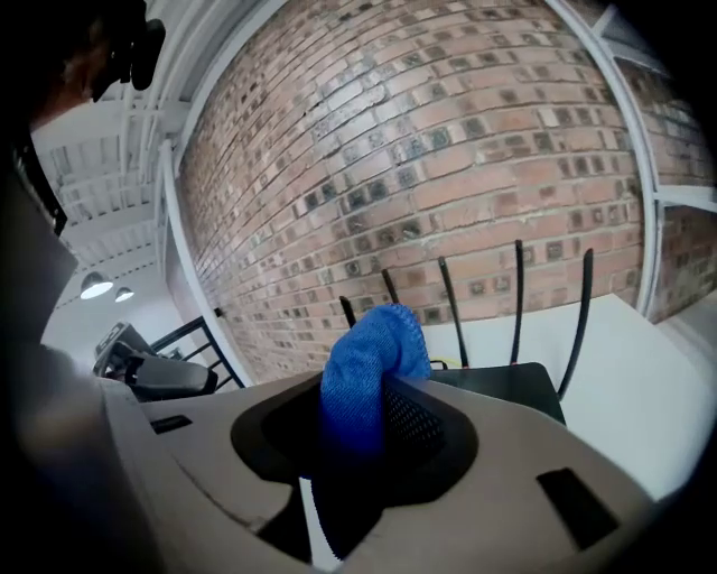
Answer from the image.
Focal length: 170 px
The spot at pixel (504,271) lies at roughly 0.342 meters from the camera.
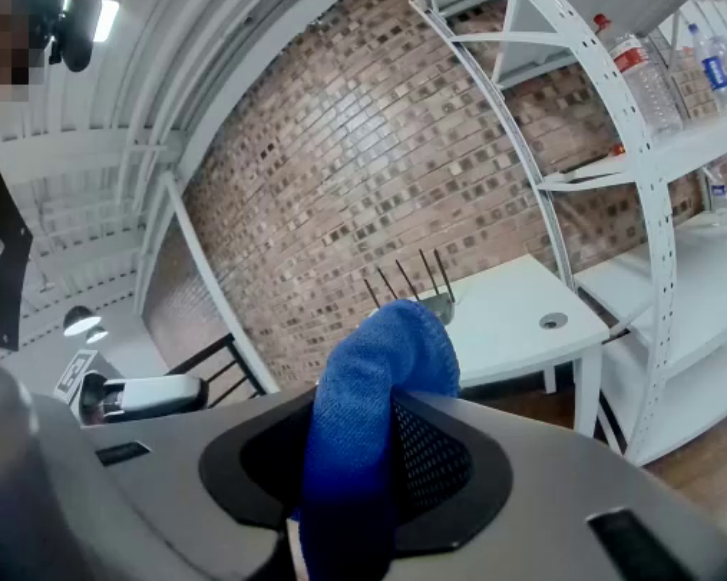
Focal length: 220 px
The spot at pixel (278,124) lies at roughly 1.046 meters from the camera.
